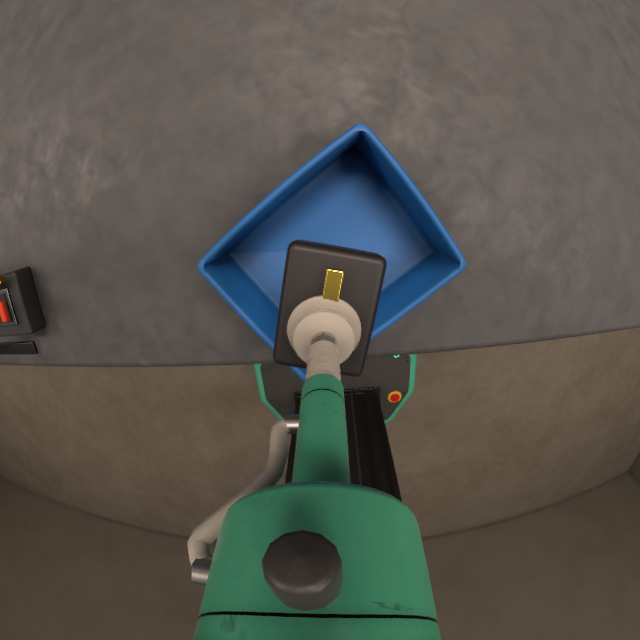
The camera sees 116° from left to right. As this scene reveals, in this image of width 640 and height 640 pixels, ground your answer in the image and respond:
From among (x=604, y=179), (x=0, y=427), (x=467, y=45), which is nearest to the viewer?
(x=467, y=45)

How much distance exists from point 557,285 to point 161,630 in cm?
258.5

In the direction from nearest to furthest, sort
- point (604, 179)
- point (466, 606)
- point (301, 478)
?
point (301, 478)
point (604, 179)
point (466, 606)

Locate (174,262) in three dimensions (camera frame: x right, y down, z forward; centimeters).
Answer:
(-19.6, -7.8, 39.2)

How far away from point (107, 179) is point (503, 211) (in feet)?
1.79

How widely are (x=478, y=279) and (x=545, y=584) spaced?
7.782 ft

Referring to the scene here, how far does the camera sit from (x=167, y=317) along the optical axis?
1.383ft

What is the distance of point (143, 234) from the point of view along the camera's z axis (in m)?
0.38

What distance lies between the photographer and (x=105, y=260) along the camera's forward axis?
0.39 m

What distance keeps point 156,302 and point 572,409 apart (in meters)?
2.07

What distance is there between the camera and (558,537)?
148.6 cm

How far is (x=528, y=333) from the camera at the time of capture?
0.42 metres

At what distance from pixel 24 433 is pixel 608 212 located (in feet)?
10.85

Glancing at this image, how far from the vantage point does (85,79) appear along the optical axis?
0.28 m

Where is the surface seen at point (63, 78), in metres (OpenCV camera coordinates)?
(-0.406, -0.382, 0.275)

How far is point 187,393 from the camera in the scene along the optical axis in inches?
54.17

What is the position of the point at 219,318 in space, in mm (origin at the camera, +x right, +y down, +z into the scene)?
(-138, -2, 421)

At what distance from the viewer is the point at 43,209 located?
0.36 m

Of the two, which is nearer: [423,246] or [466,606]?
[423,246]

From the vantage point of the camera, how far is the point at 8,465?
1.90m

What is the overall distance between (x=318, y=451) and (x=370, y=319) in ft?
0.37

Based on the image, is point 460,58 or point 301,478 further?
point 460,58

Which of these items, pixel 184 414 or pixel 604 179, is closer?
pixel 604 179
